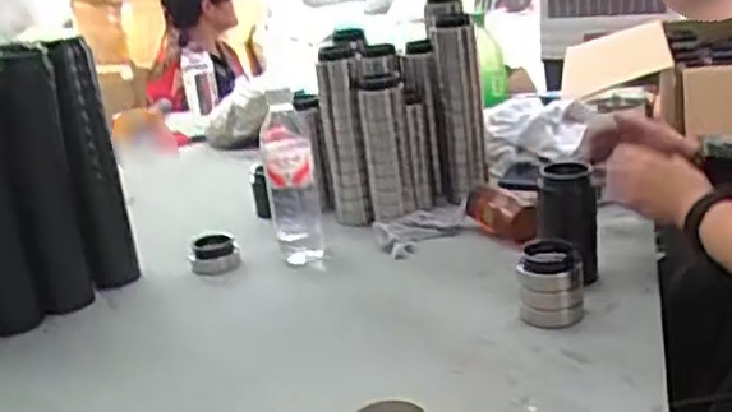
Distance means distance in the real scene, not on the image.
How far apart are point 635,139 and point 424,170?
30.1cm

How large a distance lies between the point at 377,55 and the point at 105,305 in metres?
0.517

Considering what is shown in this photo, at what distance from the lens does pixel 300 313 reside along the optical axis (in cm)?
94.9

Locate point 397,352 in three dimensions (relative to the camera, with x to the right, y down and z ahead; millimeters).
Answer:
(31, 144, 809)

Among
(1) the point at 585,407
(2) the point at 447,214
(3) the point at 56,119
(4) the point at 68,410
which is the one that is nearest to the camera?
(1) the point at 585,407

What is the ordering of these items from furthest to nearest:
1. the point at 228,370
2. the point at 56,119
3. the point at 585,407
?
the point at 56,119 → the point at 228,370 → the point at 585,407

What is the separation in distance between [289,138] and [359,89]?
0.389ft

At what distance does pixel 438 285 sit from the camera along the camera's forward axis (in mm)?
969

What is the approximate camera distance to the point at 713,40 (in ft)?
4.108

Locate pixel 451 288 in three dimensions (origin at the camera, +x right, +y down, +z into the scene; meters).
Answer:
(0.099, 0.096, 0.960)

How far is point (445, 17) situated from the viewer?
1.178 meters

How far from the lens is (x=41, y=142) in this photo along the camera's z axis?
0.983 m

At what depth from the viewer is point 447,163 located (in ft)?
3.878

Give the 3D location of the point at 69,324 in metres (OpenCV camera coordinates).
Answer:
(-0.354, 0.142, 0.984)

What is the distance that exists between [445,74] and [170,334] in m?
0.516

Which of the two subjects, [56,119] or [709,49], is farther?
[709,49]

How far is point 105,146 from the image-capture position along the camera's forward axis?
106.3 centimetres

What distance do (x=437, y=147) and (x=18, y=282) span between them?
580 millimetres

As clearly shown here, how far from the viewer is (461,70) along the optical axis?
114.8cm

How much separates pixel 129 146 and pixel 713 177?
4.607 feet

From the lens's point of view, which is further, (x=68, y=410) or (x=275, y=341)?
(x=275, y=341)

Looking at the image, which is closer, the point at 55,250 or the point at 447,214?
the point at 55,250

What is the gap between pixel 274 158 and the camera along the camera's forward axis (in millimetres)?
1046
